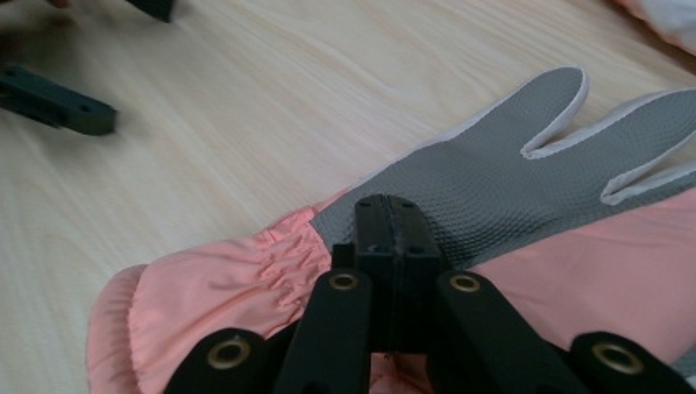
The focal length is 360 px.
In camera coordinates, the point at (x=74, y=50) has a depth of 8 inches.
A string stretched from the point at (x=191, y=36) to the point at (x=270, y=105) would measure 3 inches.
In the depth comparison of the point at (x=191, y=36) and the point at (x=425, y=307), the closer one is the point at (x=425, y=307).
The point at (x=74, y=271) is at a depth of 6 inches.
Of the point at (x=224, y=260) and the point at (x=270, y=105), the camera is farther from the point at (x=270, y=105).
